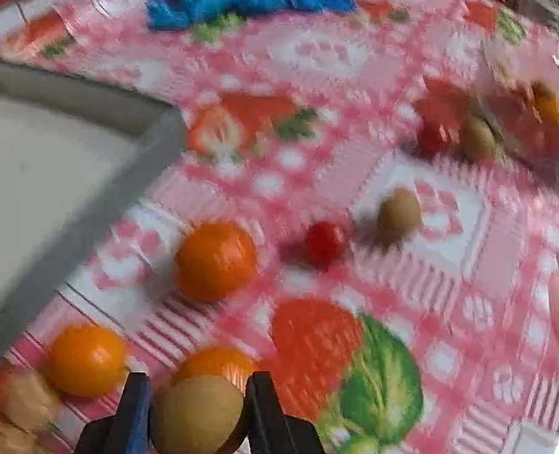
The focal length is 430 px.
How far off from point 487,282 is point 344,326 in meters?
0.088

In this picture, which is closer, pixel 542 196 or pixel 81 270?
pixel 81 270

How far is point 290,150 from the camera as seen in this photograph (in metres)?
0.262

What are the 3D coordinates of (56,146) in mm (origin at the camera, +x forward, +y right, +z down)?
(256, -148, -59)

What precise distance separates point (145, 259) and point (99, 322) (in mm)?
41

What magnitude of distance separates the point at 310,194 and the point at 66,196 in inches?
5.63

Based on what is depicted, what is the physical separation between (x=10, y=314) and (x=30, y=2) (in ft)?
5.476

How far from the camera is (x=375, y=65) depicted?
33.3cm

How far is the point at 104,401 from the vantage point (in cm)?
16.3

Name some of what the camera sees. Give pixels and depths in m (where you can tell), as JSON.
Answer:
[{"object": "brown kiwi", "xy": [201, 421], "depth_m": 0.094}, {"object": "small tomato", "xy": [326, 243], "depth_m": 0.199}, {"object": "clear container", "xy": [553, 119]}]

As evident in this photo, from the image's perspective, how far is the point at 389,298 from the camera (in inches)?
7.95

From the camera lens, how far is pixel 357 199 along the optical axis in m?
0.240

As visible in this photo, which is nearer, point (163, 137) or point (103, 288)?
point (103, 288)

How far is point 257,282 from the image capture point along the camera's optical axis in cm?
20.4

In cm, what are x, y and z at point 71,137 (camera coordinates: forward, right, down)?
(26.1, -13.9, -6.5)

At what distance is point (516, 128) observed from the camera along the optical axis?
0.869 ft

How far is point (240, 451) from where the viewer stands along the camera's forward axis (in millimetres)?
154

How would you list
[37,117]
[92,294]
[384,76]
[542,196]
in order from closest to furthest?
[92,294] → [542,196] → [37,117] → [384,76]
